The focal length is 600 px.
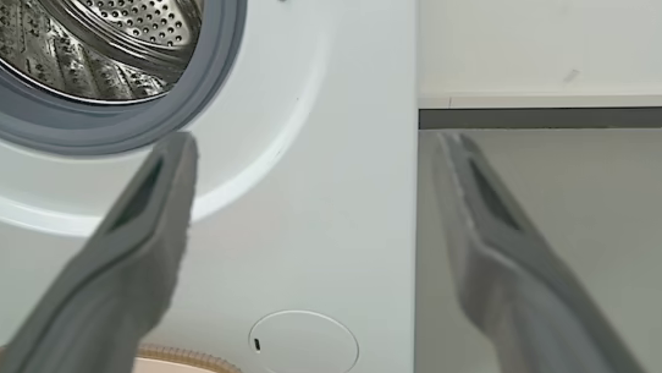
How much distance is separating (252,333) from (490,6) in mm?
687

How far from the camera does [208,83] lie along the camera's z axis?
499 millimetres

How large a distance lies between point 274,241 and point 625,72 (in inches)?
31.23

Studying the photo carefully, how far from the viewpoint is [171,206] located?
9.7 centimetres

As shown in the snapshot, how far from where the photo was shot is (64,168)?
56.4 centimetres

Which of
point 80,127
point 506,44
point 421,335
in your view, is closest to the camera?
point 80,127

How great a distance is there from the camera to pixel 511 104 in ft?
3.655

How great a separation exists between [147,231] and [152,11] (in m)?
0.843

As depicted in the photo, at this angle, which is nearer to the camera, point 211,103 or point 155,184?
point 155,184

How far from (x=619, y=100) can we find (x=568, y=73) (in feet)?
0.343

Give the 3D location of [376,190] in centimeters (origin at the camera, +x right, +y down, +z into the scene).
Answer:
(3.8, 0.2, 52.5)

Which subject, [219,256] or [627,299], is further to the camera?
[627,299]

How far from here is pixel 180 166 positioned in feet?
0.343

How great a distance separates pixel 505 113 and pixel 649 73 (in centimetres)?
25.2

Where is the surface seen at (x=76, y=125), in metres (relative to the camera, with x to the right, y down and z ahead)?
(-0.240, -0.057, 0.554)

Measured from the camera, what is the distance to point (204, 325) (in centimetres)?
64.8

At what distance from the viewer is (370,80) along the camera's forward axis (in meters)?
0.464

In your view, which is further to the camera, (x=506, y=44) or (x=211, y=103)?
(x=506, y=44)

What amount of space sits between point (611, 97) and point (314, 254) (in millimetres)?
756

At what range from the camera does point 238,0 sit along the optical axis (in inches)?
17.95

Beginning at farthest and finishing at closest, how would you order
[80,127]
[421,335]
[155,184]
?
1. [421,335]
2. [80,127]
3. [155,184]

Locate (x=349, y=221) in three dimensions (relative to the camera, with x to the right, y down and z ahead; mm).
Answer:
(15, 31, 548)

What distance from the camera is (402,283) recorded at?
58.8cm
